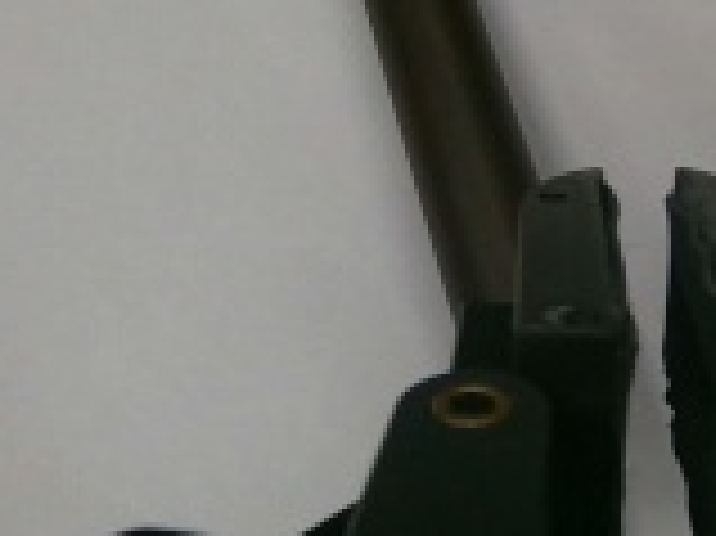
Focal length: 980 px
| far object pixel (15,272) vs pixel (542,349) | pixel (15,272) |
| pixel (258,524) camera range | 15.1 cm |
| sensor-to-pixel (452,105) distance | 15.2 cm |
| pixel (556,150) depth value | 16.2 cm |
